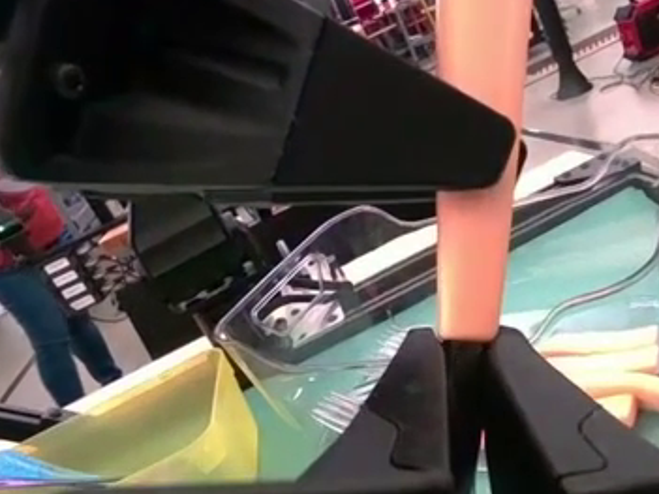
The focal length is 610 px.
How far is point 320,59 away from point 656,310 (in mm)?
344

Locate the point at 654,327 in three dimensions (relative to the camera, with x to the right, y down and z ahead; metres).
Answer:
(0.193, 0.048, 0.340)

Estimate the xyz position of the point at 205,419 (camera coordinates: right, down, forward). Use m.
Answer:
(-0.091, 0.130, 0.464)

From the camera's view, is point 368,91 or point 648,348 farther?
point 648,348

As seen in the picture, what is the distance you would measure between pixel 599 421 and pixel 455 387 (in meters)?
0.02

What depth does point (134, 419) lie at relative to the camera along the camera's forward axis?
0.46 m

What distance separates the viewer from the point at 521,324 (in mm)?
426

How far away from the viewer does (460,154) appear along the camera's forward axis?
9.7cm

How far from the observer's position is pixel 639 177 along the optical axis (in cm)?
51.7

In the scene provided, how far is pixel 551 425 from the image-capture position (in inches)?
2.68

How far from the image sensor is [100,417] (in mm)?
463

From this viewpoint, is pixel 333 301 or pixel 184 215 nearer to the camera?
pixel 184 215

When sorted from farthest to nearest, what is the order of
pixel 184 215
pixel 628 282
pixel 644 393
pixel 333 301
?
pixel 333 301 → pixel 184 215 → pixel 628 282 → pixel 644 393

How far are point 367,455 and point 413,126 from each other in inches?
2.18

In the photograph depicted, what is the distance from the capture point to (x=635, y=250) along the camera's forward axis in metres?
0.44

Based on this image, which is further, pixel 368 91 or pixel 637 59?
pixel 637 59

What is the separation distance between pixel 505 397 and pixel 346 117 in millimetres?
52

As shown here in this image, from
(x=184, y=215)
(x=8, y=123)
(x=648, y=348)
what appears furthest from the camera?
(x=184, y=215)

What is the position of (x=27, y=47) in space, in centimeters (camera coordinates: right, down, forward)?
(-4.4, -2.9, 9.5)

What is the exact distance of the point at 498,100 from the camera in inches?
3.79

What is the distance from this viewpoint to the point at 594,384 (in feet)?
0.99

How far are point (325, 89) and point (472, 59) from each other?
0.080 ft

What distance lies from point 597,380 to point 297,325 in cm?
25.6
